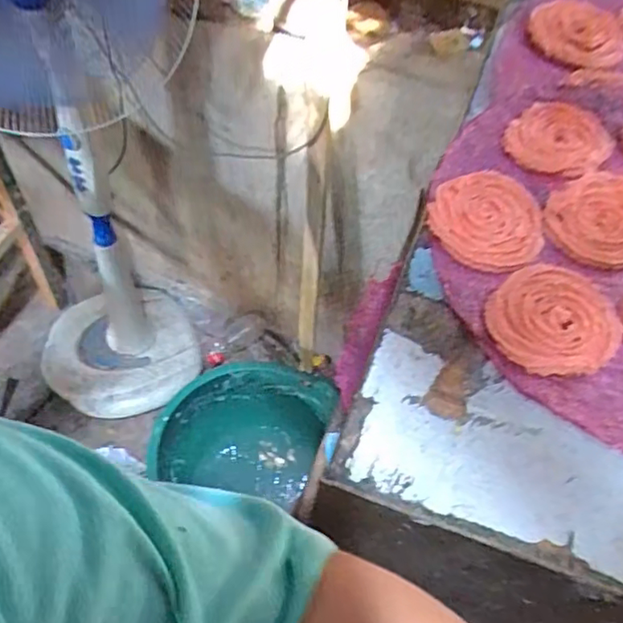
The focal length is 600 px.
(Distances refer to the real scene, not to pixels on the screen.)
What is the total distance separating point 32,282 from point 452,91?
1.180 m

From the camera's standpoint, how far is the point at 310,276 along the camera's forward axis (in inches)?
52.50

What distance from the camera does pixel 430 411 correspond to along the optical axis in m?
0.381

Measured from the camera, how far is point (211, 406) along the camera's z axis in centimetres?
137.7

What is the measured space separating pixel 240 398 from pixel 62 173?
0.660 meters

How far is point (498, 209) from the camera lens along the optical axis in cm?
47.1

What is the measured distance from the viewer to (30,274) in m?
1.571

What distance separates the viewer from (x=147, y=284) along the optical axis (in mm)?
1635

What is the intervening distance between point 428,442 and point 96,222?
100.4 cm

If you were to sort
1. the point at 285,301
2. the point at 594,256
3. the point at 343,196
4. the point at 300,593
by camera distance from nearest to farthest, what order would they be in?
the point at 300,593, the point at 594,256, the point at 343,196, the point at 285,301

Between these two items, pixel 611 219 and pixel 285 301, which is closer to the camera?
pixel 611 219

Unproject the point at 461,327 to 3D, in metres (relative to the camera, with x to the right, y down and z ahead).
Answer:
(0.099, 0.014, 0.420)

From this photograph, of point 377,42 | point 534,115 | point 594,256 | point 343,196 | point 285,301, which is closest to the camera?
point 594,256

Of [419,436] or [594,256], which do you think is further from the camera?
[594,256]

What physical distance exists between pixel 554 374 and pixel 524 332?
33 millimetres

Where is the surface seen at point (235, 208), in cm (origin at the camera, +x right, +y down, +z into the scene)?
(-16.3, -20.5, 130.3)

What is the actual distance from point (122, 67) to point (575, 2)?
26.91 inches

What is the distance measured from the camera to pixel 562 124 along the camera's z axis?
1.729 feet

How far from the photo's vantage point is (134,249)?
1540 millimetres

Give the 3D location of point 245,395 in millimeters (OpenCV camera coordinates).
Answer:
(-156, 198, 1373)

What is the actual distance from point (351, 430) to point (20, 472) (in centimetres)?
22.2

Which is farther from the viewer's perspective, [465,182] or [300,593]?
[465,182]

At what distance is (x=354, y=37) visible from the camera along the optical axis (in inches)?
38.10
